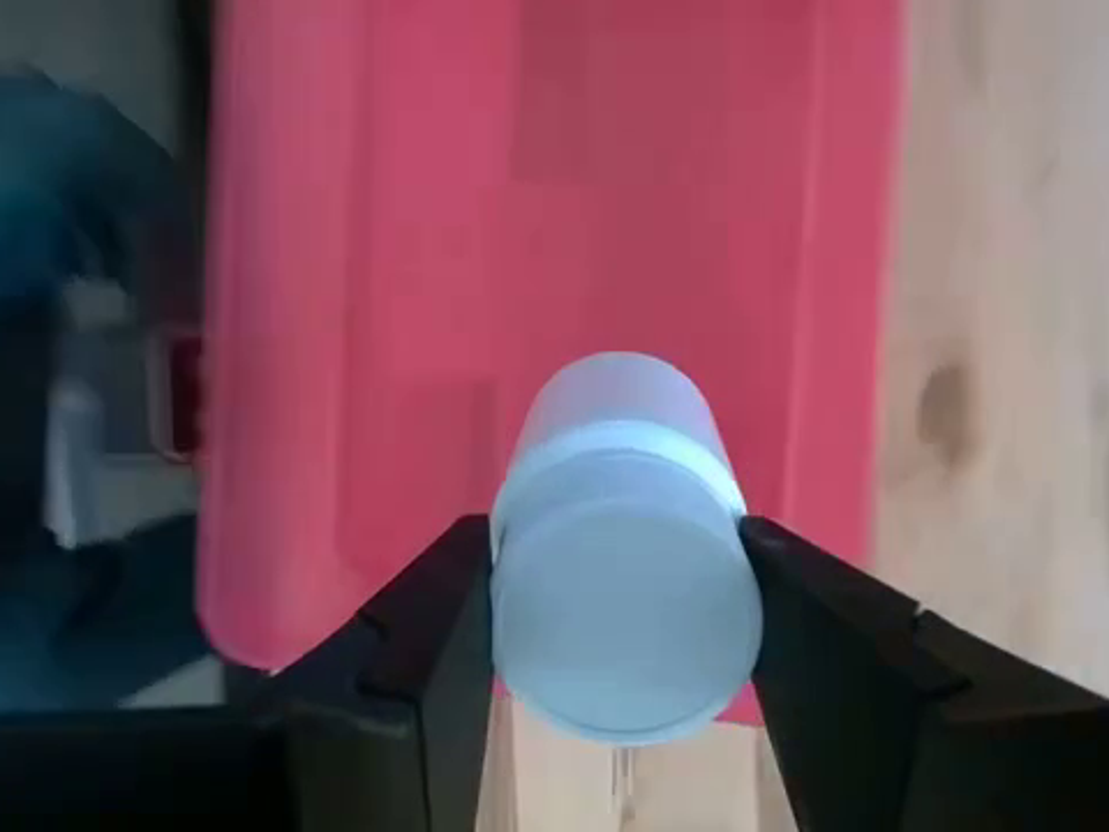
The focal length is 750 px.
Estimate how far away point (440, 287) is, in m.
0.27
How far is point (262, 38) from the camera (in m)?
0.25
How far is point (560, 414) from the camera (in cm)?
11.6
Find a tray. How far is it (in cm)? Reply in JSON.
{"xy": [500, 257], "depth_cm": 27.0}
